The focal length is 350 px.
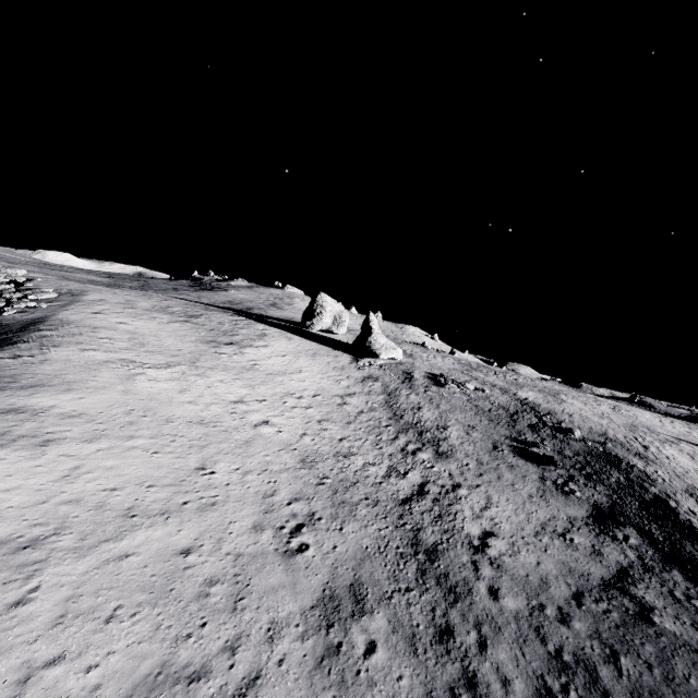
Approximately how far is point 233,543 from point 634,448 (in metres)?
37.8

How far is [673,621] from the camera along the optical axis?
1435 cm

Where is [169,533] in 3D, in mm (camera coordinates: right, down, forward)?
(-6281, 6472, 12219)

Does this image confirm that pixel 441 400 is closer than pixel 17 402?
No

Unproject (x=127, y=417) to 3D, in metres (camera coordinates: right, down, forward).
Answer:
(-11.87, 3.65, 18.67)

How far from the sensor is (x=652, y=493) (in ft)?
85.4

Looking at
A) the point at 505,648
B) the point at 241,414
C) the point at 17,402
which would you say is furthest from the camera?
the point at 241,414

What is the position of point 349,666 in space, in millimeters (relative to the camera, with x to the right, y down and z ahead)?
(15, 8604, 9445)

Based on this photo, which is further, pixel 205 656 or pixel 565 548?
pixel 565 548

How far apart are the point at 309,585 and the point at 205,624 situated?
145 inches

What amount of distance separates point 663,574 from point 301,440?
67.9 ft

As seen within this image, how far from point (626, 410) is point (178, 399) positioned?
63.1 metres

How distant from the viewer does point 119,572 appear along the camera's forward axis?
10094mm

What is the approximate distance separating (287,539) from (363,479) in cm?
797

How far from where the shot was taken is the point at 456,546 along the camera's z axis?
16.9 meters

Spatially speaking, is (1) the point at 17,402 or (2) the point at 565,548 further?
(2) the point at 565,548

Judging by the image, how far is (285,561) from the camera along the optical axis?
42.3 feet

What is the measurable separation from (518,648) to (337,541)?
718 centimetres

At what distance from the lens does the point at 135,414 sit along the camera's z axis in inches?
757

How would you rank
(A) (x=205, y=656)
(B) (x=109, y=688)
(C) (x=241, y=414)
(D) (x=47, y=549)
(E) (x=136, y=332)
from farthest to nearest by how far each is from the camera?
(E) (x=136, y=332)
(C) (x=241, y=414)
(D) (x=47, y=549)
(A) (x=205, y=656)
(B) (x=109, y=688)

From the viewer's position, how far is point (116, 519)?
1194 centimetres

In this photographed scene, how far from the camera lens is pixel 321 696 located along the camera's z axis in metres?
8.47

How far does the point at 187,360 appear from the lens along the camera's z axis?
29359 millimetres
